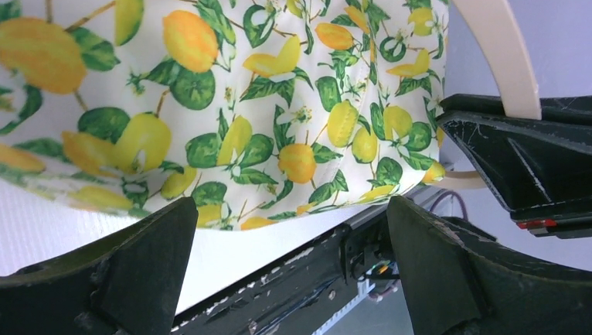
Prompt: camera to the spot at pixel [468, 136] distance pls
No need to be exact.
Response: About 19 cm

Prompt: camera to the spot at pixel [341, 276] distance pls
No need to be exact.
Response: About 45 cm

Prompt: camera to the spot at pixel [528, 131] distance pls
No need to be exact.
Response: About 17 cm

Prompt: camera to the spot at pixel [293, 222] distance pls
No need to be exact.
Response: About 38 cm

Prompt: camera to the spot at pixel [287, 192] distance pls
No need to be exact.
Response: About 19 cm

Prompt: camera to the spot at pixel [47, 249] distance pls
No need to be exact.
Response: About 22 cm

